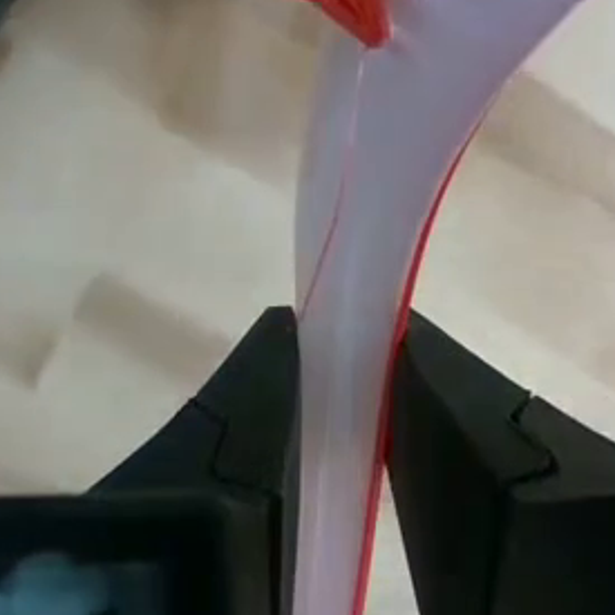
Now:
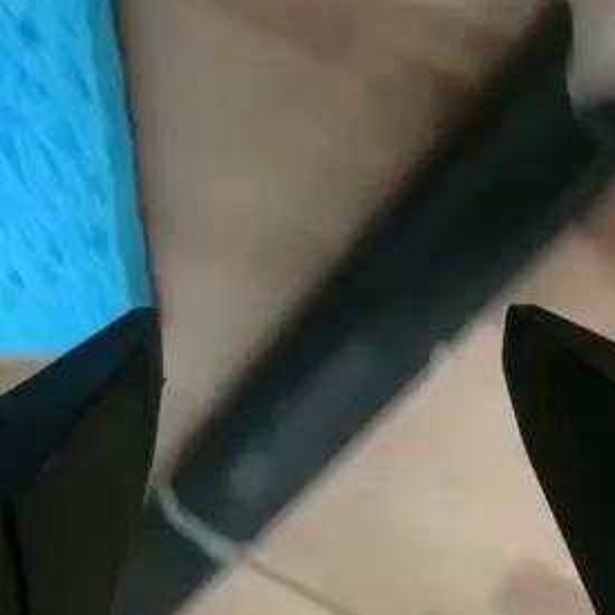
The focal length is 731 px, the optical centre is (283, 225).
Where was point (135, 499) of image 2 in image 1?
on the gripper
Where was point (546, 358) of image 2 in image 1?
on the gripper
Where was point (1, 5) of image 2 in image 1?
out of view
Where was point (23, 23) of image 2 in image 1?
out of view
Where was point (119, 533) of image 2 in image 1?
on the gripper
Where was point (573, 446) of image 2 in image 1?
on the gripper
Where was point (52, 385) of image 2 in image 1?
on the gripper
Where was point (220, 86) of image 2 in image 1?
out of view
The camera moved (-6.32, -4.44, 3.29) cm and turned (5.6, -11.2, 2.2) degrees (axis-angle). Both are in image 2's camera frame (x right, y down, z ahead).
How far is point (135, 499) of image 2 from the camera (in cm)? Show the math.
Same point in image 1: it moves with the camera, so can't triangulate
Estimated depth ≈ 9.1 cm
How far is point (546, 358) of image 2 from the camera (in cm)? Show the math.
Same point in image 1: it moves with the camera, so can't triangulate
Estimated depth ≈ 9.4 cm
